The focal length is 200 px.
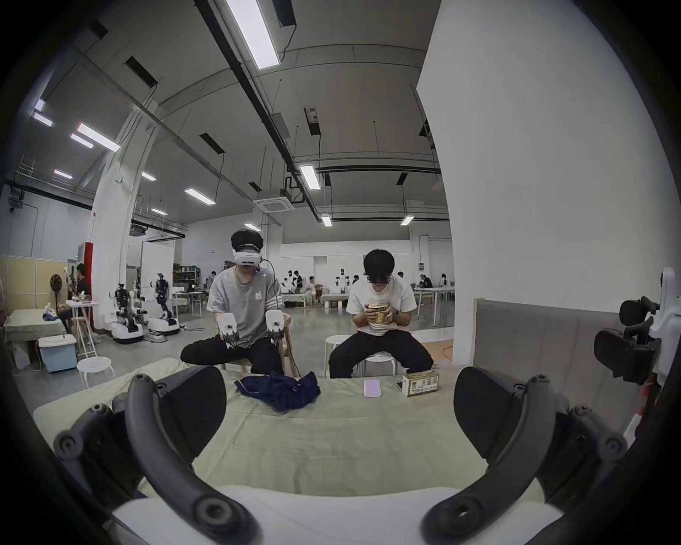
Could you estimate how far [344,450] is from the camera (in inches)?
17.33

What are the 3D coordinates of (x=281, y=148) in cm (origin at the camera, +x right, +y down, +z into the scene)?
(-118.9, -250.0, 345.4)

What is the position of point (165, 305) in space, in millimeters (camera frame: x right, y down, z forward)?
(-3359, 618, 2883)

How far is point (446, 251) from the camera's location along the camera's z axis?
30.021 feet

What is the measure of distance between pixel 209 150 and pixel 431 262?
10.283 metres

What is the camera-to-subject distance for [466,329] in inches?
48.29

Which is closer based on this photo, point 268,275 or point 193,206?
point 268,275

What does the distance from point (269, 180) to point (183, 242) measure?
6.845 metres

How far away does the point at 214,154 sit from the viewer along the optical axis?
5.202 metres

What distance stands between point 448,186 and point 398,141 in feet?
17.592

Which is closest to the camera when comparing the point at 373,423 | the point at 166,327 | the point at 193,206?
the point at 373,423

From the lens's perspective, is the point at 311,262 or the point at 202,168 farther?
the point at 311,262

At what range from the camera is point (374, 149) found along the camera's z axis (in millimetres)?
5894

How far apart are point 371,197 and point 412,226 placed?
97.94 inches

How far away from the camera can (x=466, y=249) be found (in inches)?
48.50

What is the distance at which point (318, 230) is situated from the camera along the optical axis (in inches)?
373.02

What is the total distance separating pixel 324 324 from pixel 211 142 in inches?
254.75

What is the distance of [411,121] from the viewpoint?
14.385 ft

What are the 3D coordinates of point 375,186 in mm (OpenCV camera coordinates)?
(1564, -3935, 8537)

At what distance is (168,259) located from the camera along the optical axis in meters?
4.038

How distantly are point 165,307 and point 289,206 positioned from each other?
439.6cm

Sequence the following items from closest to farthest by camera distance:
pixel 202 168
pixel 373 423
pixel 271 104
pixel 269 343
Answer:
pixel 373 423 < pixel 269 343 < pixel 271 104 < pixel 202 168

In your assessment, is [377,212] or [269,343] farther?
[377,212]
